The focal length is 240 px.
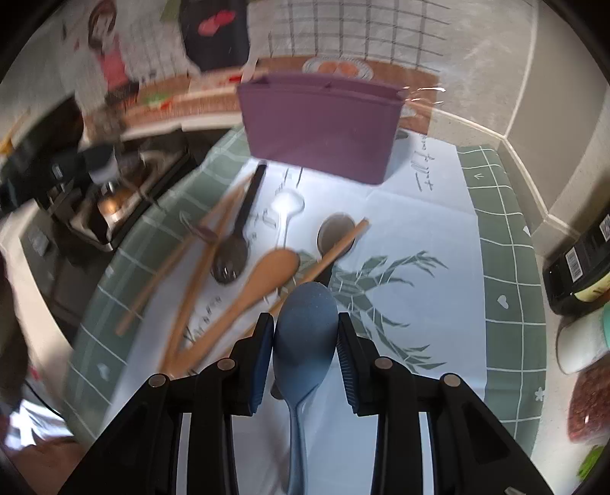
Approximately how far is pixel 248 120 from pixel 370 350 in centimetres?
26.8

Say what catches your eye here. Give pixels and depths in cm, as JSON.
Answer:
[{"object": "wooden spoon", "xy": [267, 273], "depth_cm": 18.6}, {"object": "blue spoon", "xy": [305, 335], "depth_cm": 10.4}, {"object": "white spoon", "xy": [286, 205], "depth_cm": 24.0}, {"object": "black spoon", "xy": [233, 255], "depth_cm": 20.7}, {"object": "caddy", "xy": [320, 125], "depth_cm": 21.5}]

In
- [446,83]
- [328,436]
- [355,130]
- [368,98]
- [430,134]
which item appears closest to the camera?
[328,436]

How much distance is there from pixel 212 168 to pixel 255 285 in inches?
7.13

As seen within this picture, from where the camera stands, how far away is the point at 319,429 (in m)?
0.13

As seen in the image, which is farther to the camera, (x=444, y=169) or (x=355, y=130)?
(x=444, y=169)

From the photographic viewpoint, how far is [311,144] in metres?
0.24

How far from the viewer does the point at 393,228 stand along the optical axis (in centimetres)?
21.7

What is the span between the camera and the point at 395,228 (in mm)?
218

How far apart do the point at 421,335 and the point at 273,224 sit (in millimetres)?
168

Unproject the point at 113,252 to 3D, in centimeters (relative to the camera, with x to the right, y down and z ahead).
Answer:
(-23.3, -0.8, 21.8)

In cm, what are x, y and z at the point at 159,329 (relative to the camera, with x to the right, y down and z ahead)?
(-12.4, 6.2, 16.8)

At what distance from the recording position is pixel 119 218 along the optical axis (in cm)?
24.3

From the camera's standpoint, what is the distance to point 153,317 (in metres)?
0.17

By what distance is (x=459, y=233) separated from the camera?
0.21 metres

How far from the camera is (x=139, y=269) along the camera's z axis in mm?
197

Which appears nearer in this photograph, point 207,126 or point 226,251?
point 226,251

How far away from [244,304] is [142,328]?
0.10 meters
